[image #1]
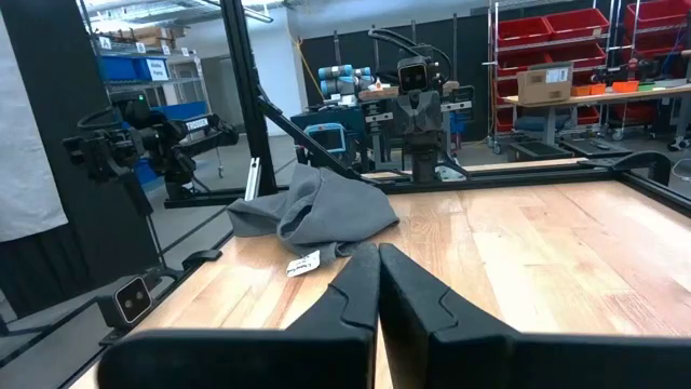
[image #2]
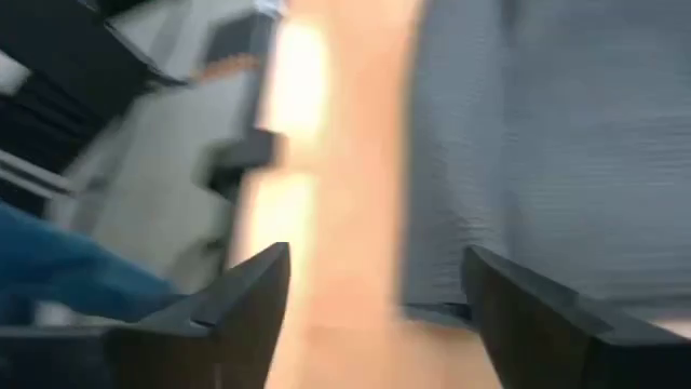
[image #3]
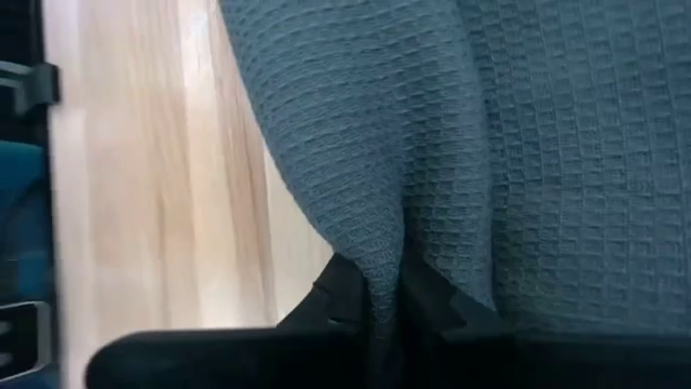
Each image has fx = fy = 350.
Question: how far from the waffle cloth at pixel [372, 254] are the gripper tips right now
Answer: 2.2 centimeters.

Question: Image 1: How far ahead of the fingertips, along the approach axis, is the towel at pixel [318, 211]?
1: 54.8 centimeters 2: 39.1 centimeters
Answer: 2

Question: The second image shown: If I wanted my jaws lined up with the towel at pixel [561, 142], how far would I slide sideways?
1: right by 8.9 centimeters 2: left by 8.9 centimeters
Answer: 1

